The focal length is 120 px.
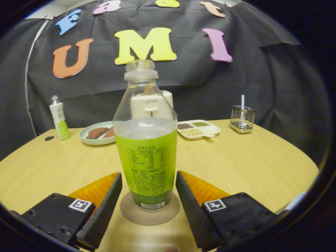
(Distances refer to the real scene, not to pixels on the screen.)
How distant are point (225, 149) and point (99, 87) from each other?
642 millimetres

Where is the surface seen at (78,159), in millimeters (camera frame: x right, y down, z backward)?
(-237, 107, -252)

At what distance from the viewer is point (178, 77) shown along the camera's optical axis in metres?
0.573

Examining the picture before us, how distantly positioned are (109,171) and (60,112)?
361 millimetres

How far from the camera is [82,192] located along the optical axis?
77 millimetres

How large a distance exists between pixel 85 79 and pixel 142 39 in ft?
1.306

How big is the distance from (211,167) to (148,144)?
21.0 cm

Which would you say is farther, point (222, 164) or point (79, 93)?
point (79, 93)

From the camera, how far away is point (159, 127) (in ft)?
0.320

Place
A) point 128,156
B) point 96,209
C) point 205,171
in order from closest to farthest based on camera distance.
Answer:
point 96,209, point 128,156, point 205,171

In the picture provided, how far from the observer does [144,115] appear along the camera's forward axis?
0.096m

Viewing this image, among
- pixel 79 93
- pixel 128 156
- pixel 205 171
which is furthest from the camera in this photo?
pixel 79 93

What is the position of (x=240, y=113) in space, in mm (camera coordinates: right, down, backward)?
(298, -54, -435)

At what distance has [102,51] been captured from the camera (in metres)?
0.472

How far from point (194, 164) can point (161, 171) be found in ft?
0.589

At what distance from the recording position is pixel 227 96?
2.113 feet

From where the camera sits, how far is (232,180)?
0.194 meters

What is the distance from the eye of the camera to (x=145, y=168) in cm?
10.0

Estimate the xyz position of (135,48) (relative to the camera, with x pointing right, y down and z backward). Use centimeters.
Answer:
(-15.2, -46.4, -49.7)

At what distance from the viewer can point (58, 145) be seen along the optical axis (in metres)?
0.320

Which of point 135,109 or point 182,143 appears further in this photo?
point 182,143

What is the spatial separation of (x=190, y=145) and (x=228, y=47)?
2.395 feet

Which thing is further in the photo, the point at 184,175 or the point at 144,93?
the point at 184,175
